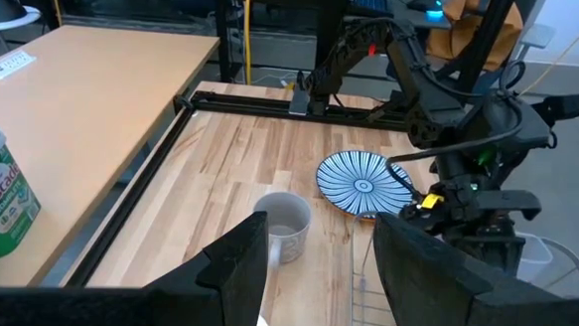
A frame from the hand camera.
* **distance from the point at (139, 241) to the point at (506, 195) (inches):** 23
* **the point at (100, 152) → the point at (332, 246) length (inches):** 24
* **distance from camera to the point at (506, 195) (inches):** 13
* **the point at (556, 6) camera distance (inches):** 93
* **sensor-to-point at (226, 138) distance (inches):** 34
* **depth at the point at (332, 246) (inches):** 25
